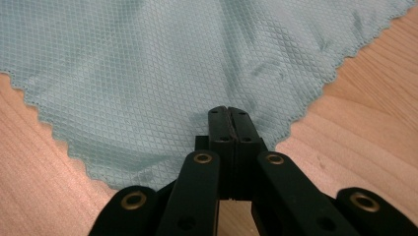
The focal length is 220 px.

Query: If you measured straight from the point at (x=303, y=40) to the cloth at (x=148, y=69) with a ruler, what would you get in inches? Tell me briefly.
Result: Somewhere around 3.9 inches.
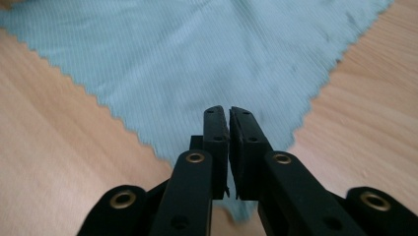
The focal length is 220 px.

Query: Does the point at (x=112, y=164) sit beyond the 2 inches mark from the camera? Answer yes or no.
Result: yes
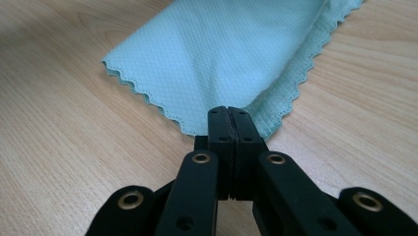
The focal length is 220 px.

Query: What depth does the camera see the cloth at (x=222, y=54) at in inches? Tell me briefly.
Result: Close to 5.5 inches.
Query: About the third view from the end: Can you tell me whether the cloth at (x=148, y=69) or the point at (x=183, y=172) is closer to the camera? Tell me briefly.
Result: Should be the point at (x=183, y=172).
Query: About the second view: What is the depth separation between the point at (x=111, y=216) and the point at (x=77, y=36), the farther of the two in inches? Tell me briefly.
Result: 4.6 inches.
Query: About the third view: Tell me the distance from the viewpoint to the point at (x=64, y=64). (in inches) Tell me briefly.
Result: That's 6.3 inches.
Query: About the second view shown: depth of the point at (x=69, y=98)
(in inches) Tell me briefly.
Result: It's about 5.6 inches away.
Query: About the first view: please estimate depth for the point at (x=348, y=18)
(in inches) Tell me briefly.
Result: Estimated at 5.8 inches.
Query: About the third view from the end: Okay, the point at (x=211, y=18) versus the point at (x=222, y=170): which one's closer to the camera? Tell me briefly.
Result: The nearer one is the point at (x=222, y=170).
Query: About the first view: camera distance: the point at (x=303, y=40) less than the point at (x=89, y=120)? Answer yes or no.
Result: no
